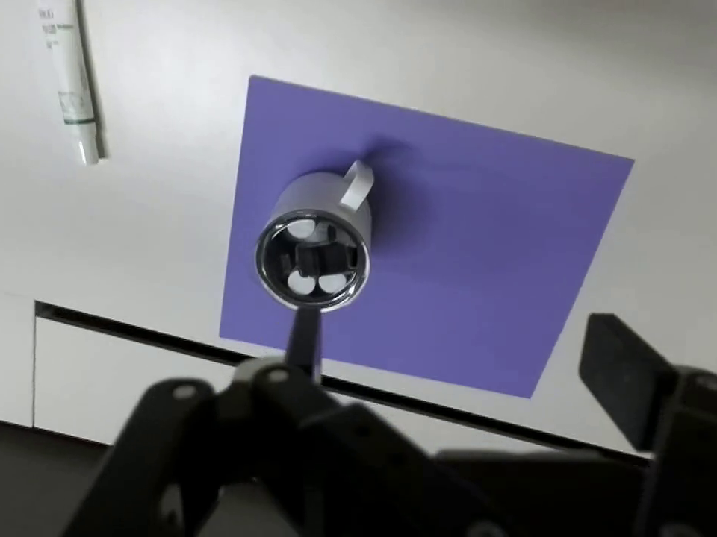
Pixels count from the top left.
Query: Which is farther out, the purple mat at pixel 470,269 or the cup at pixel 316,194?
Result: The purple mat is deeper.
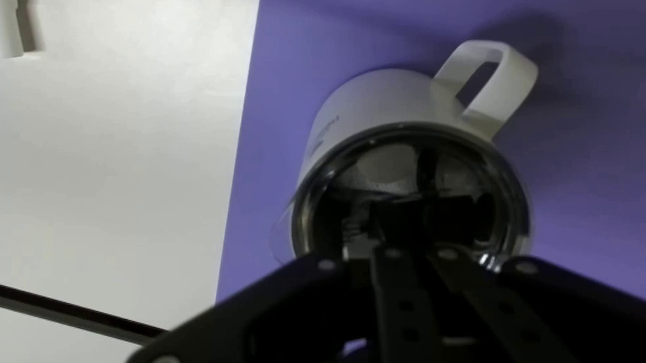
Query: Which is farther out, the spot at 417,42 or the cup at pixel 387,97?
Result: The spot at 417,42 is deeper.
